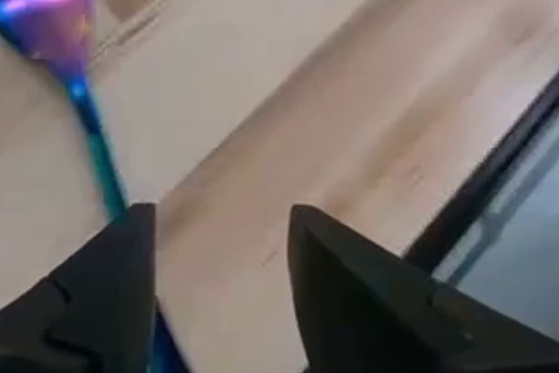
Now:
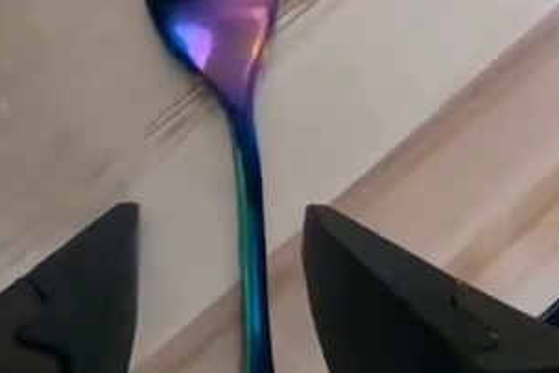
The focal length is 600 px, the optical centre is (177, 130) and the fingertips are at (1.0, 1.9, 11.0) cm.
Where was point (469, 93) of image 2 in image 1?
[316, 59]
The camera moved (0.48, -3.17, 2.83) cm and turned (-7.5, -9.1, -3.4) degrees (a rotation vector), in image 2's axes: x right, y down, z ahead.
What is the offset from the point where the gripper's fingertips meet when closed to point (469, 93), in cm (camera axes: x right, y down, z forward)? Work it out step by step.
In image 1: (316, 59)
Lens distortion: small
Corrected for the turn = (316, 59) rotated by (7.5, 9.1, 3.4) degrees = (433, -16)
Disparity in y = -16 - 93 = -109 px
Pixels from centre = -16 - 130 = -146 px
Depth = (focal length * move down - pixels from centre * move ahead) / disparity = (600 * (-3.17) - (-146) * 2.83) / (-109) = (-1902 - (-413.18)) / (-109) = -1488.82 / (-109) = 13.7 cm
Right of the camera = (x - centre x) * depth / focal length = (469 - 177) * 13.7 / 600 = 6.7 cm
Down from the camera = (y - centre y) * depth / focal length = (93 - 130) * 13.7 / 600 = -0.8 cm
Offset = (right, down, depth) - fingertips = (6.7, -0.8, 13.7) - (1.0, 1.9, 11.0) = (5.7, -2.7, 2.7) cm
Between the fingers? no
